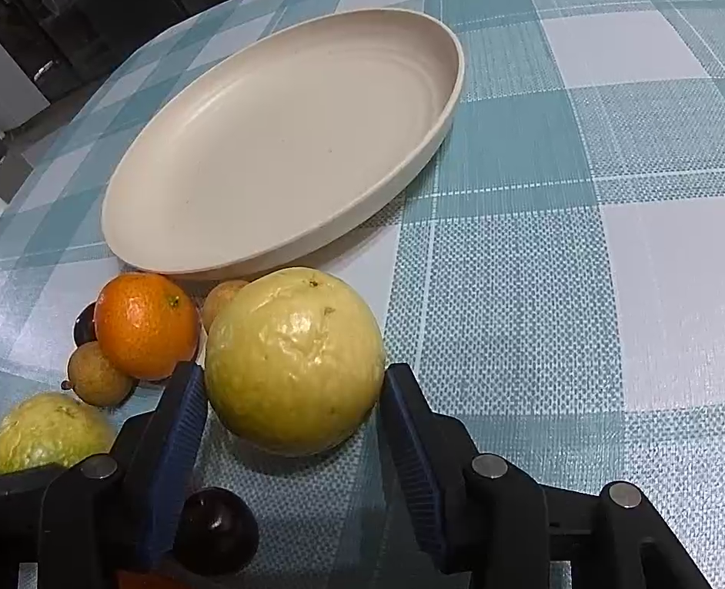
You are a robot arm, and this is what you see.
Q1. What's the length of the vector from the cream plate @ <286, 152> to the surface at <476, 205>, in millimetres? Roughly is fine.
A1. approx. 111 millimetres

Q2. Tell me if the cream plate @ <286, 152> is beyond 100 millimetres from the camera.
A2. yes

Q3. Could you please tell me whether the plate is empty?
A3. Yes, the plate has nothing on it.

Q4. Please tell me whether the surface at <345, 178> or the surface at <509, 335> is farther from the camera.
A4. the surface at <345, 178>

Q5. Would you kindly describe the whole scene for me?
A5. A black two-fingered gripper is positioned around a round yellow fruit on a table covered with a teal and white checked cloth. Other round fruits in orange, brown, dark and yellow-green tones lie nearby on the left. A pale, shallow plate sits behind them.

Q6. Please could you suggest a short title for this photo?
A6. Gripper Reaching for Fruit on a Checked Tablecloth

